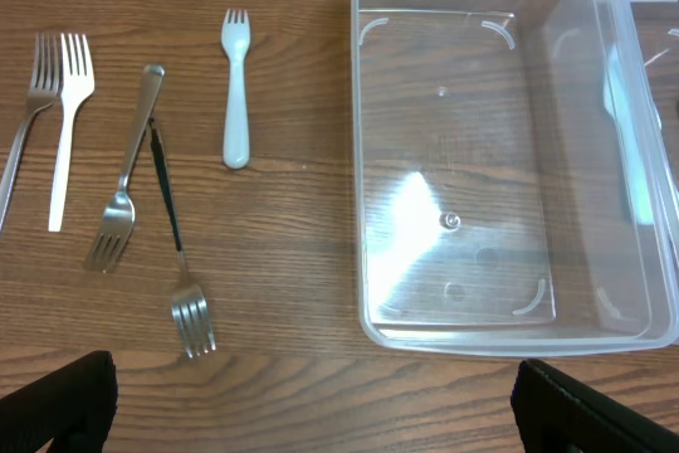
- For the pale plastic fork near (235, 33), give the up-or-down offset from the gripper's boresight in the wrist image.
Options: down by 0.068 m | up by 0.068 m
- up by 0.068 m
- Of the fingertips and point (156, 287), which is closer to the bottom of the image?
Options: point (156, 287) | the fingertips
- the fingertips
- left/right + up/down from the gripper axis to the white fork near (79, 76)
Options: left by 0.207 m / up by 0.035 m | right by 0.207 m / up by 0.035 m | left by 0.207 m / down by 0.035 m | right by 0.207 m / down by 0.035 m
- left by 0.207 m / up by 0.035 m
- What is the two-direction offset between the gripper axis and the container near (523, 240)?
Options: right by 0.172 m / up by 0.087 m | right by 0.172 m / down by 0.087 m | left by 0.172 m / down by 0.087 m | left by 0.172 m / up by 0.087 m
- right by 0.172 m / down by 0.087 m
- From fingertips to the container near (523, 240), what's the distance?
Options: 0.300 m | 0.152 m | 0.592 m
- 0.300 m
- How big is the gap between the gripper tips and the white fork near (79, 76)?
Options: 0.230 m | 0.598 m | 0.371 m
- 0.371 m
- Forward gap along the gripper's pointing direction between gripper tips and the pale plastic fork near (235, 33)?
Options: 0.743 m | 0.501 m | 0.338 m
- 0.338 m
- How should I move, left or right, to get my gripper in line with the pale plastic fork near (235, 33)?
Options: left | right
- left
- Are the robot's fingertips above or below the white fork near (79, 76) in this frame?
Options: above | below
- below
